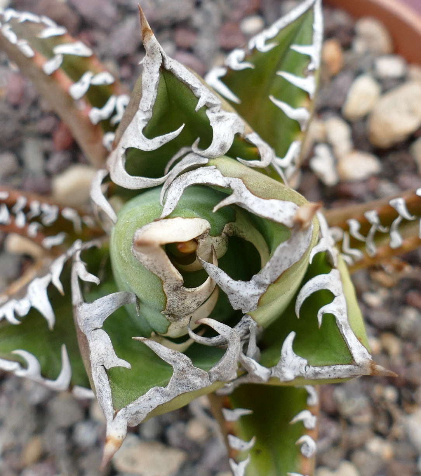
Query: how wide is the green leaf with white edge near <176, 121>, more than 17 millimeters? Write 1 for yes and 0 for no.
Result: 1
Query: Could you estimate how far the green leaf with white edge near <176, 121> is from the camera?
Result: About 0.14 meters
